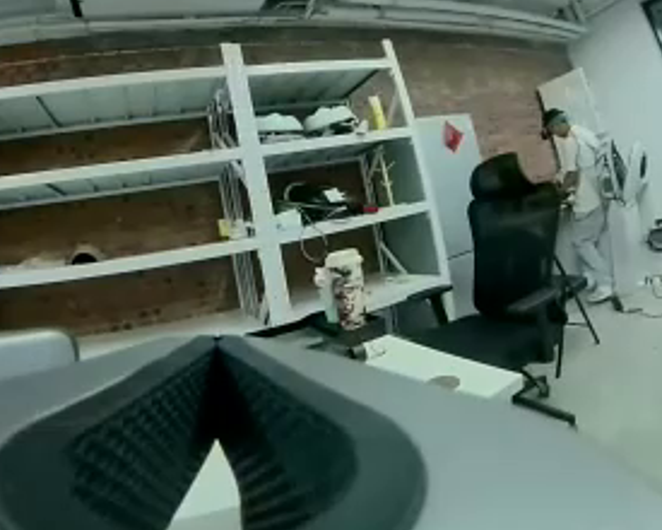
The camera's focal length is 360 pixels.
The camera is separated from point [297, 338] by 3.2 feet.
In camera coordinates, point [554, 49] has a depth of 13.1 feet.
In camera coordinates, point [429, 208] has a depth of 6.7 feet.
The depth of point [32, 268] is 4.1 feet.
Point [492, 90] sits 10.8 feet from the camera.
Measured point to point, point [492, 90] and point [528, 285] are 8.4 feet apart.
